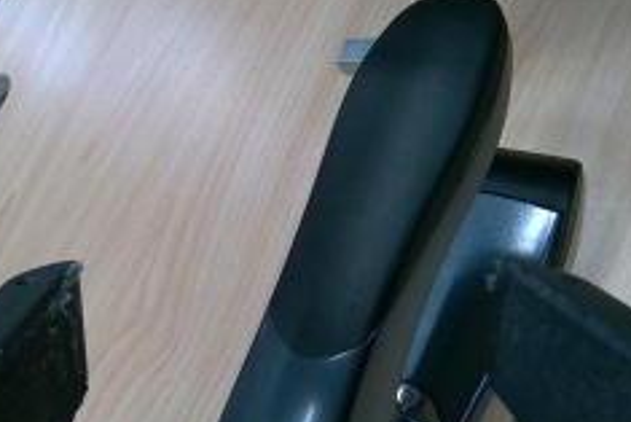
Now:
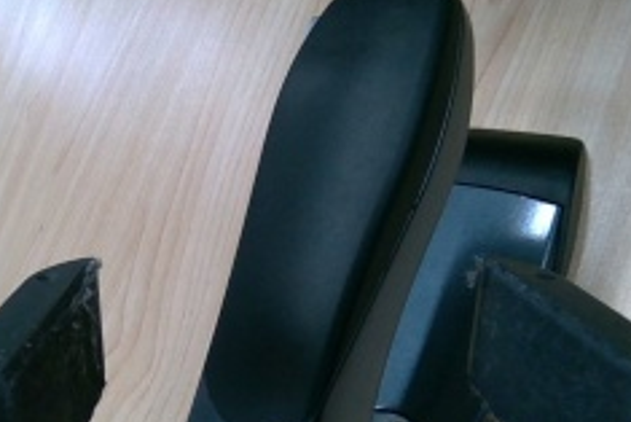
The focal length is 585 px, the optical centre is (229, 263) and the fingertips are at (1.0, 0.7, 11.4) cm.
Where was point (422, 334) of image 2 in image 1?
[434, 318]
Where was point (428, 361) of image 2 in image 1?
[437, 341]
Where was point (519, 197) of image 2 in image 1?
[525, 204]
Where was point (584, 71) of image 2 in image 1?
[584, 105]
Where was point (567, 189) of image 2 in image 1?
[567, 200]
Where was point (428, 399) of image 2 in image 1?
[435, 370]
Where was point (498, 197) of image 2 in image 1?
[507, 204]
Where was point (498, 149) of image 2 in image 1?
[508, 164]
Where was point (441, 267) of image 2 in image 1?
[454, 260]
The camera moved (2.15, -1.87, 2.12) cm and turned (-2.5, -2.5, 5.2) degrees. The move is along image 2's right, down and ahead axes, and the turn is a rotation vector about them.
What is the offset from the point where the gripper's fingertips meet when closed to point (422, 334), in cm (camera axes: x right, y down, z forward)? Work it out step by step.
In image 1: (434, 318)
Lens distortion: small
Corrected for the turn = (434, 318) rotated by (2.5, 2.5, -5.2) degrees = (466, 273)
Shift in y = 273 - 334 = -61 px
Pixels from centre = 273 - 263 = 10 px
Depth = (focal length · move down - pixels from centre · move ahead) / shift = (585 · (-1.87) - 10 · 2.12) / (-61) = (-1093.95 - 21.2) / (-61) = -1115.15 / (-61) = 18.3 cm
Right of the camera = (x - centre x) · depth / focal length = (422 - 229) · 18.3 / 585 = 6.0 cm
Down from the camera = (y - centre y) · depth / focal length = (334 - 263) · 18.3 / 585 = 2.2 cm
From the fingertips = (right, down, depth) - fingertips = (6.0, 2.2, 18.3) - (1.0, 0.7, 11.4) = (5.0, 1.5, 6.9) cm
Between the fingers? no
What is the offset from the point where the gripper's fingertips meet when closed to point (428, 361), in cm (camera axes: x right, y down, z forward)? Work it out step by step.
In image 1: (437, 341)
Lens distortion: small
Corrected for the turn = (437, 341) rotated by (2.5, 2.5, -5.2) degrees = (470, 296)
Shift in y = 296 - 361 = -65 px
Pixels from centre = 296 - 263 = 33 px
Depth = (focal length · move down - pixels from centre · move ahead) / shift = (585 · (-1.87) - 33 · 2.12) / (-65) = (-1093.95 - 69.96) / (-65) = -1163.91 / (-65) = 17.9 cm
Right of the camera = (x - centre x) · depth / focal length = (428 - 229) · 17.9 / 585 = 6.1 cm
Down from the camera = (y - centre y) · depth / focal length = (361 - 263) · 17.9 / 585 = 3.0 cm
From the fingertips = (right, down, depth) - fingertips = (6.1, 3.0, 17.9) - (1.0, 0.7, 11.4) = (5.1, 2.3, 6.5) cm
Between the fingers? no
